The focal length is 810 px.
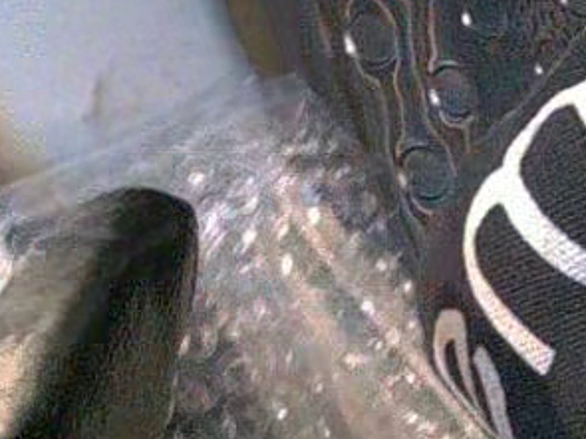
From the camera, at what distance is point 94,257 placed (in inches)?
2.88

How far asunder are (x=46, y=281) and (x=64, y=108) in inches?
5.82

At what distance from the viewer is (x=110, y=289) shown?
71mm

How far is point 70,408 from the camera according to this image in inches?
2.49

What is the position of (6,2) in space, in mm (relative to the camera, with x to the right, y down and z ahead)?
(-69, -52, 203)

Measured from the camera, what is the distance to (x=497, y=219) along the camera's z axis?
110mm

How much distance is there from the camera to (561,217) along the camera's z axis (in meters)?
0.100

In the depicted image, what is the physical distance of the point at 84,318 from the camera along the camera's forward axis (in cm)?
6.8

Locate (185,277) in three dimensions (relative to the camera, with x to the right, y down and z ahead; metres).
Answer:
(-0.011, 0.006, 0.085)

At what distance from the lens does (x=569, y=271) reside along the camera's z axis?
0.329 ft

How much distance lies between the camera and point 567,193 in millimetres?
99

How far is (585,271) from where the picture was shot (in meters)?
0.098

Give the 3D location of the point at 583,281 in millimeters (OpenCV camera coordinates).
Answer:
(37, 8, 98)
